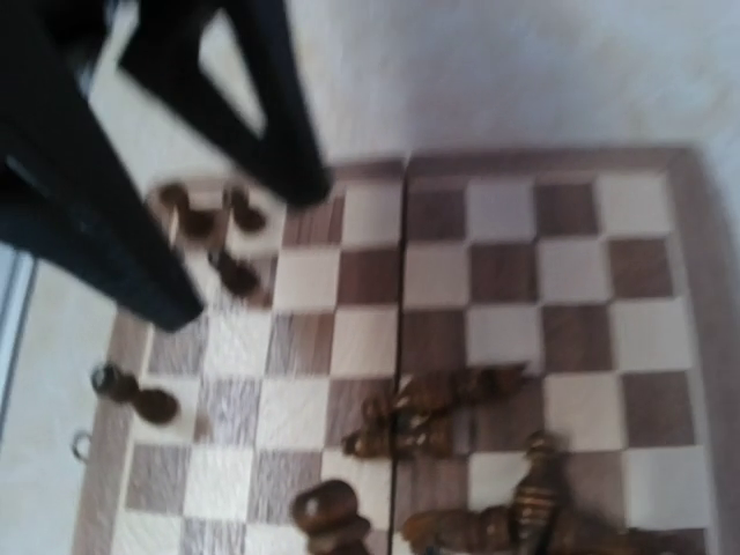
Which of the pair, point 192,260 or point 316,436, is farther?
point 192,260

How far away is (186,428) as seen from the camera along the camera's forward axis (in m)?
0.25

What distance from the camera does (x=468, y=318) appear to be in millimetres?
244

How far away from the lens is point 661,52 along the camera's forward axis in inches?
12.46

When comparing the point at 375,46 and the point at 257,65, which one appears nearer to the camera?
the point at 257,65

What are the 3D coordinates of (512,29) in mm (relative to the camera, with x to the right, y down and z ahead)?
(93, -155, 346)

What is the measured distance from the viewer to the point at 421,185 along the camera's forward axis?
0.908 feet

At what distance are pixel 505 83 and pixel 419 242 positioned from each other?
12.8cm

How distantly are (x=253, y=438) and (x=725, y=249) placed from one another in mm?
220

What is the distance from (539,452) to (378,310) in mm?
90

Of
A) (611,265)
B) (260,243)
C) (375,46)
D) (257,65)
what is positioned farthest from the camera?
(375,46)

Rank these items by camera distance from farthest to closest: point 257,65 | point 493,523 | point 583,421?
point 583,421, point 493,523, point 257,65

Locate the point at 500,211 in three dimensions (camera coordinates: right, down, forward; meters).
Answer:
(0.062, -0.030, 0.263)

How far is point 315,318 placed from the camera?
0.848ft

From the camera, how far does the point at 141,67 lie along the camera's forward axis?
0.17 meters

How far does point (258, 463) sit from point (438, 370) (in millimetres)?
83

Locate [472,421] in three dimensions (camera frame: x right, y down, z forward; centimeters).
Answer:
(4.2, 5.6, 22.5)

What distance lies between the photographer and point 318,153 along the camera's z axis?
155mm

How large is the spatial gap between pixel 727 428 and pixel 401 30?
0.29 m

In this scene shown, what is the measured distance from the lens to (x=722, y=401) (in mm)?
208

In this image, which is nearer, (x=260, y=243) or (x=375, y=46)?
(x=260, y=243)

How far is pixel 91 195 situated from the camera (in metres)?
0.10

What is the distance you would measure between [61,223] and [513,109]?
0.26 meters
